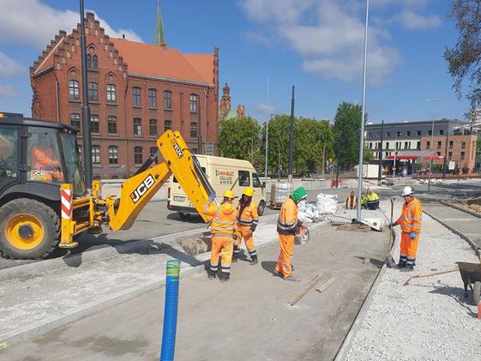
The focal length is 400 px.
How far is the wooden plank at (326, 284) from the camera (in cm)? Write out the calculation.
Opposite edges: (316, 291), (335, 277)
Actual span ≈ 42.6 cm
Apparent span = sqrt((335 - 316)^2 + (291 - 277)^2) = 24 px
Depth = focal length * actual span / apparent span = 400 * 42.6 / 24 = 710.0 cm
